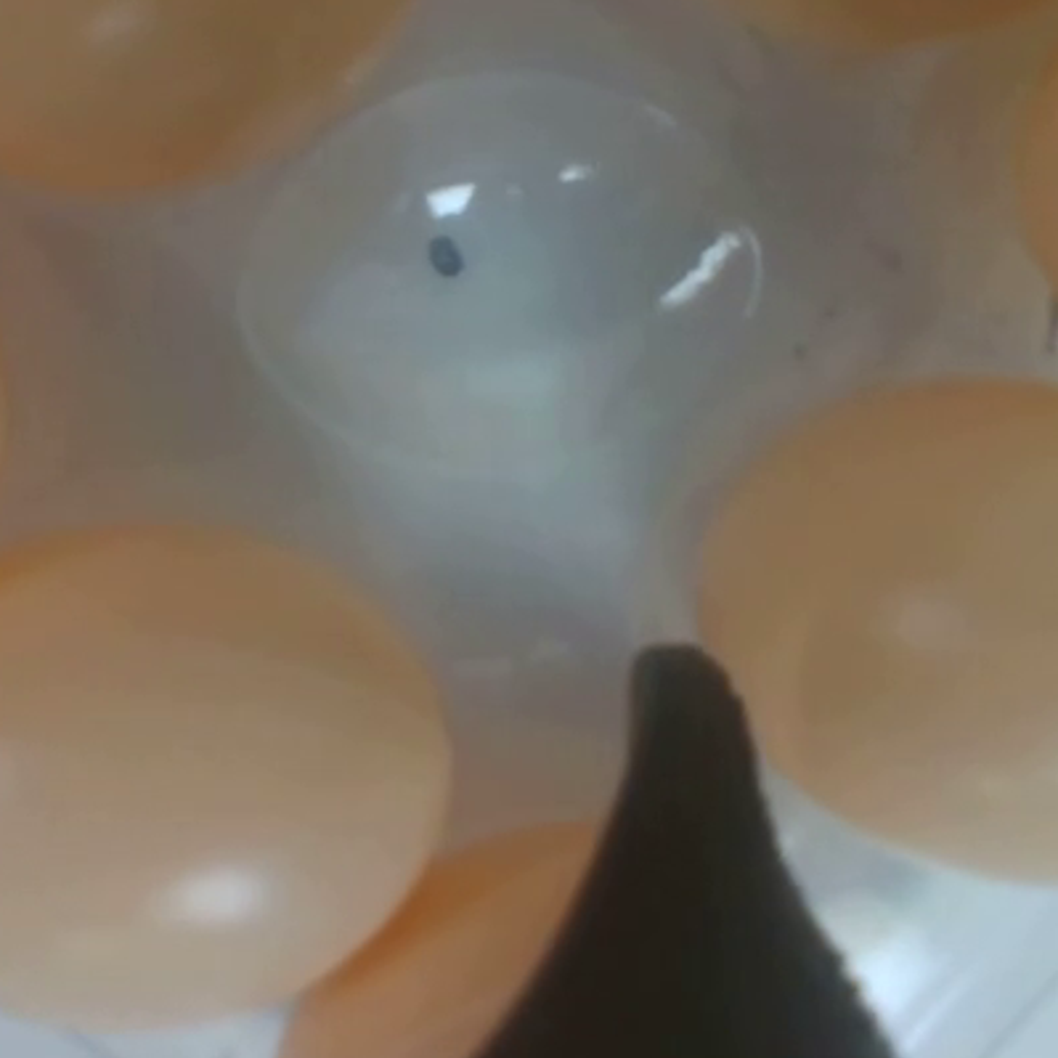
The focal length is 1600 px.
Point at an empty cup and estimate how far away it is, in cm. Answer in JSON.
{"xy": [497, 282], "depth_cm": 15.7}
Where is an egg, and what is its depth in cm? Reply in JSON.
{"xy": [1003, 629], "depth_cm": 12.4}
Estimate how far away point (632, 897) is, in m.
0.080
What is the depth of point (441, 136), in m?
0.154
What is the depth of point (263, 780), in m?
0.127
